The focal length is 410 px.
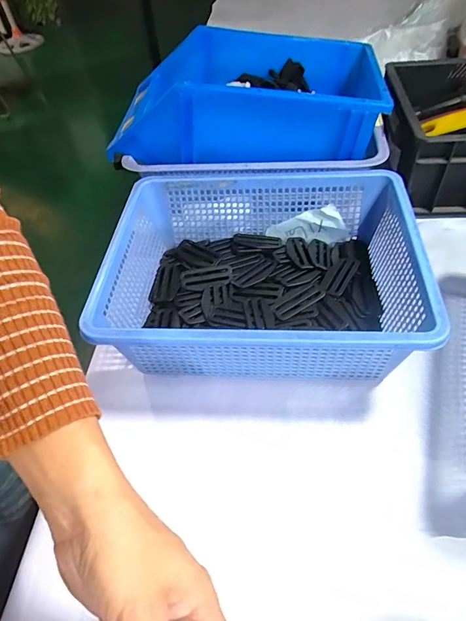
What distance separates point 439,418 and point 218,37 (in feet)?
2.11

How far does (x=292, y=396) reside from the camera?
15.99 inches

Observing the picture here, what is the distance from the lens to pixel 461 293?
483 mm

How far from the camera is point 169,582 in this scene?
20.3cm

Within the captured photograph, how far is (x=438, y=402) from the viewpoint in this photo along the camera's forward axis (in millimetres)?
390

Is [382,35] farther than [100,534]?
Yes

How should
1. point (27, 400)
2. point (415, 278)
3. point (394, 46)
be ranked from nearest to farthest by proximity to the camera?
point (27, 400) → point (415, 278) → point (394, 46)

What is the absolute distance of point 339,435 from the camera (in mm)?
374

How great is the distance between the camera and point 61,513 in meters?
0.21

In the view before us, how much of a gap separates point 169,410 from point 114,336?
0.352 ft

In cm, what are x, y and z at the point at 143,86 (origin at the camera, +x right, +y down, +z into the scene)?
(-14.7, -36.7, 67.5)

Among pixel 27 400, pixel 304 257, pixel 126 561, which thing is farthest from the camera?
pixel 304 257

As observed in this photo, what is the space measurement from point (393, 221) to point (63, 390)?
0.38 m

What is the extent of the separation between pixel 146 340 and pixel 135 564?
178 millimetres

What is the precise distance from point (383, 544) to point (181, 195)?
1.349 ft

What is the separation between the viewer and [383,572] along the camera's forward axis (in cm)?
30.9

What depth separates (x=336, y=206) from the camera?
501 mm

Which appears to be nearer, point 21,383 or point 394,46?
point 21,383

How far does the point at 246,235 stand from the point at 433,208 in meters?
0.28

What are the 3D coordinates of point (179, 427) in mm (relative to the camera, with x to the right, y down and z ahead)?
(-52, 113, 397)

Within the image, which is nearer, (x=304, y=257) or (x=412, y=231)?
(x=412, y=231)

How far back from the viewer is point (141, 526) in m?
0.21

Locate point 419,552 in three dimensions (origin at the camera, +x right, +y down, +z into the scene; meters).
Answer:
(0.143, 0.185, 0.315)
